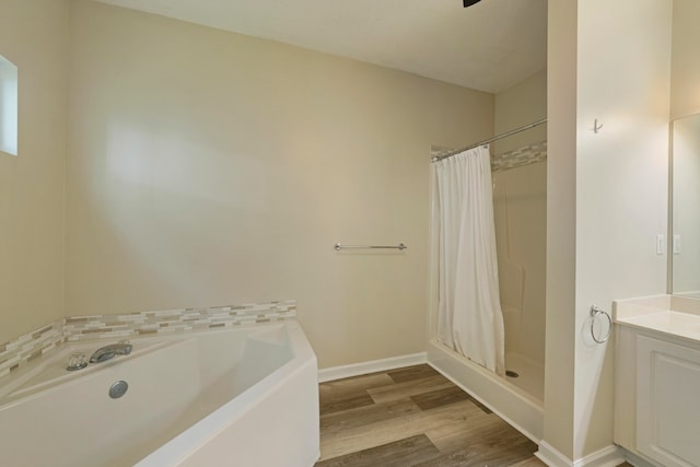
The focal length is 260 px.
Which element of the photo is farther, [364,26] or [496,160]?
[496,160]

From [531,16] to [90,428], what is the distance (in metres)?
3.40

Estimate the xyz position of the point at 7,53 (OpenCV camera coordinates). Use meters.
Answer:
(-1.58, -0.83, 1.19)

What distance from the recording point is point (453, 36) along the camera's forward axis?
186cm

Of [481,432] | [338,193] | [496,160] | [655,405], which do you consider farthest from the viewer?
[496,160]

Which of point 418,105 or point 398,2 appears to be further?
point 418,105

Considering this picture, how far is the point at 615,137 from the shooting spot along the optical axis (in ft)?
4.34

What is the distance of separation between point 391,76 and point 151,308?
2.58 m

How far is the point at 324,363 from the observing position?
2.09 meters

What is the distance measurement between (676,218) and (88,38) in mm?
3622

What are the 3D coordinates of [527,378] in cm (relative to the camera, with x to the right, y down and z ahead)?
(143, 117, 206)

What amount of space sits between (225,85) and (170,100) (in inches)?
14.7

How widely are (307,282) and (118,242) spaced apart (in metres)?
1.25

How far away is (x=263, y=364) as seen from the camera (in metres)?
1.75

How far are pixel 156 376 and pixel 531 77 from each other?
3.63 meters

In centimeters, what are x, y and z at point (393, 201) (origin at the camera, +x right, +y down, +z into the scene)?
(38, -28, 228)

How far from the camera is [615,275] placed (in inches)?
52.6

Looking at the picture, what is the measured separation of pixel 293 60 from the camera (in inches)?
78.1

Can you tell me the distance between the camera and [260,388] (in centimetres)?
108

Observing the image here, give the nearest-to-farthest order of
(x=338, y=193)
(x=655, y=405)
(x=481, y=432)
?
(x=655, y=405) < (x=481, y=432) < (x=338, y=193)

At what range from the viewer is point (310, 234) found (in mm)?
2047

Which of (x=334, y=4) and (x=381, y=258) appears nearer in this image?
(x=334, y=4)

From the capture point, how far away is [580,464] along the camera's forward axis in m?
1.25
